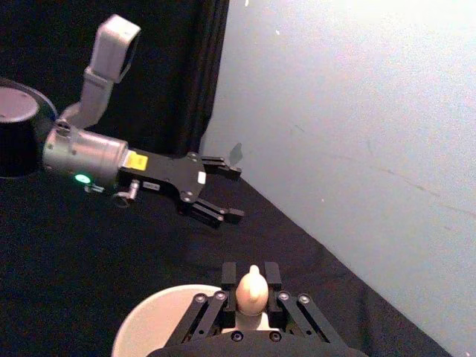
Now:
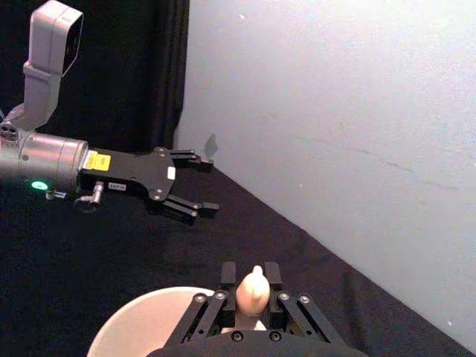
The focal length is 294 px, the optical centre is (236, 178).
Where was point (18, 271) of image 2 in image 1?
[56, 255]
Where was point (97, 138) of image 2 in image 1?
[128, 138]
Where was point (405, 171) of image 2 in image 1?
[431, 194]
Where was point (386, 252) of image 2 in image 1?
[406, 274]
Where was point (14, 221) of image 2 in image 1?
[53, 209]
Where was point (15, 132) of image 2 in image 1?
[69, 128]
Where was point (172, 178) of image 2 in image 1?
[202, 182]
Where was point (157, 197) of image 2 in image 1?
[187, 199]
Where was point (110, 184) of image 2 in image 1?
[145, 183]
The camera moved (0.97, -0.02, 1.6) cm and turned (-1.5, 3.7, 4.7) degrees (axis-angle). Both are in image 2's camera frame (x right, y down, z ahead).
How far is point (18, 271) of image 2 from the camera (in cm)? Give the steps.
Same point in image 1: (56, 255)
Lens distortion: small
Without the rotation = (56, 255) rotated by (1.5, -3.7, -4.7) degrees = (37, 266)
Shift in x = 37 − 18 = 19 px
Pixels from centre = 37 − 236 = -199 px
Depth = (focal length × move right − pixels from centre × move ahead) ÷ shift = (294 × 0.97 − (-199) × 1.6) ÷ 19 = (285.18 − (-318.4)) ÷ 19 = 603.58 ÷ 19 = 31.8 cm
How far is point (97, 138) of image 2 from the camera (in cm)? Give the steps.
Same point in image 1: (128, 138)
Lens distortion: small
Without the rotation = (128, 138) rotated by (1.5, -3.7, -4.7) degrees = (102, 139)
Shift in x = 102 − 97 = 5 px, too small to triangulate
Depth by eye ≈ 91.8 cm
